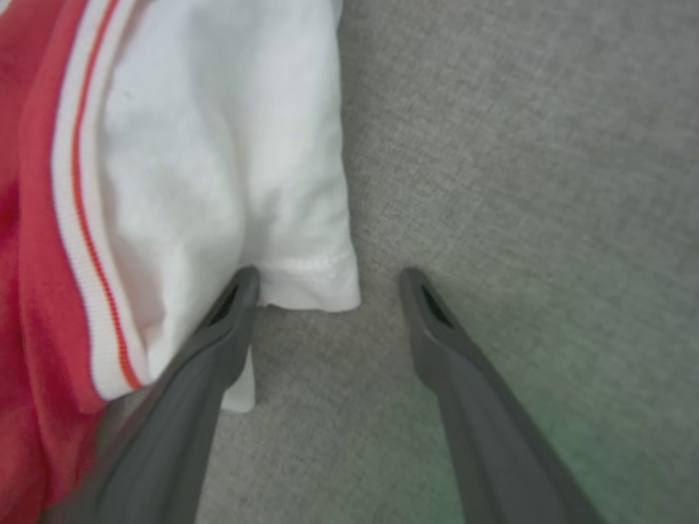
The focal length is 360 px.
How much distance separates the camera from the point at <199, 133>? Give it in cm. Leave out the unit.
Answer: 6.8
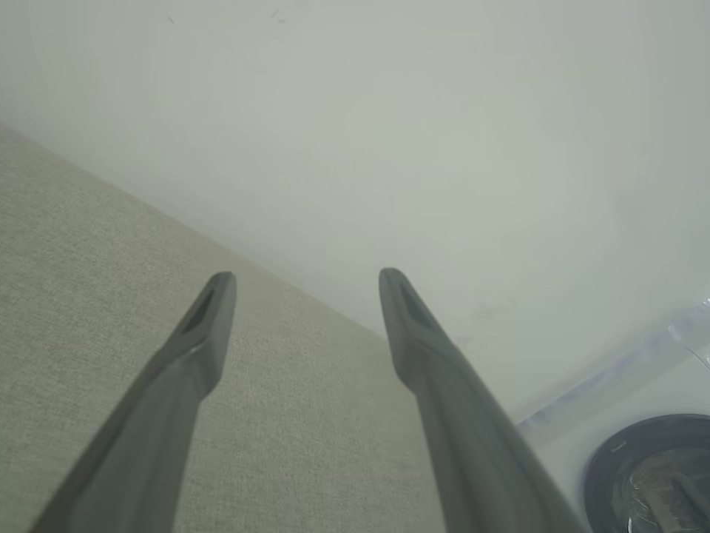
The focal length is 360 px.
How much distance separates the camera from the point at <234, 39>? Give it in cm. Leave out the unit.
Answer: 45.7
